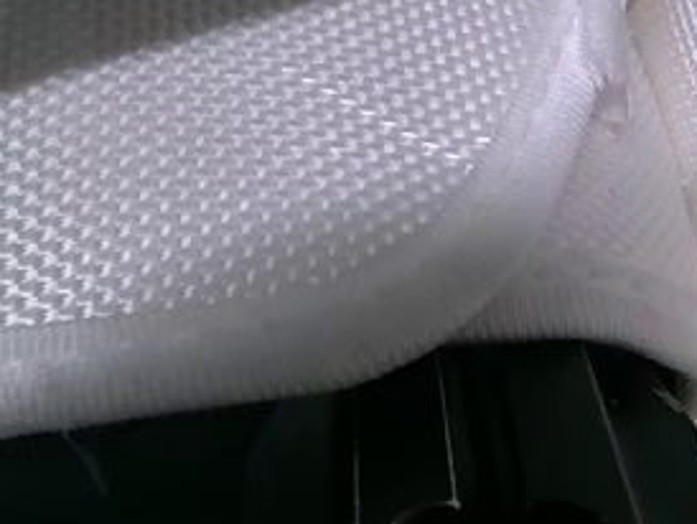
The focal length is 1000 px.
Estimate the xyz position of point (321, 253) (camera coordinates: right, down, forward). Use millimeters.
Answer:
(-2, -1, 63)

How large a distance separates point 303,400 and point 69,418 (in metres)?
0.015

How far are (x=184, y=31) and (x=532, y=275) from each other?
0.031 metres

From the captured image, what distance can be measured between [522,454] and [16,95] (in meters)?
0.044

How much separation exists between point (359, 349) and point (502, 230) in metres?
0.012

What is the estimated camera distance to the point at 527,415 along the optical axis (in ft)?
0.205

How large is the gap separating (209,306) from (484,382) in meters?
0.018

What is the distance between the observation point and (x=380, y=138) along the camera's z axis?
6.8 cm

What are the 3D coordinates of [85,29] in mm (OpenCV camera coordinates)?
(-20, -18, 75)

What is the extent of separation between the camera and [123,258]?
0.215 feet

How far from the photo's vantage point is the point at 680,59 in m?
0.097

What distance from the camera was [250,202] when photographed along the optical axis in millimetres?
66

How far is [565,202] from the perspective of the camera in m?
0.070

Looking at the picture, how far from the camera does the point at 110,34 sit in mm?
74

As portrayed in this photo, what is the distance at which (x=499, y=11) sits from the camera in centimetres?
7.6

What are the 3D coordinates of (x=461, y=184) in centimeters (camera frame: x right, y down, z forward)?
(0.8, -0.5, 6.6)

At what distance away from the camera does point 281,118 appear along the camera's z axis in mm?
69
